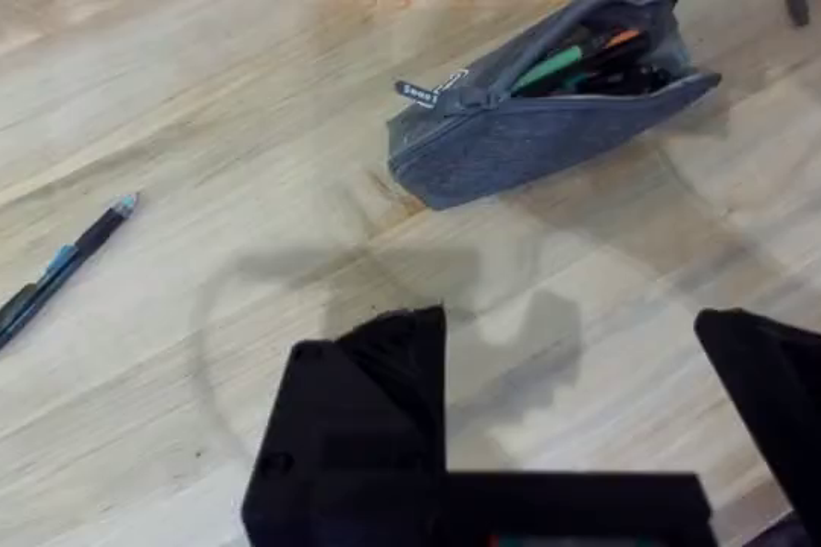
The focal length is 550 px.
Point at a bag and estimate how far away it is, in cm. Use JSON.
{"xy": [482, 139], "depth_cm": 35.3}
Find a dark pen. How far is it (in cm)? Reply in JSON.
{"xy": [15, 313], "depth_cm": 36.5}
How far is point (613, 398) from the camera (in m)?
0.43
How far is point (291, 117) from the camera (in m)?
0.40
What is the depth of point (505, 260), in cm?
42.4
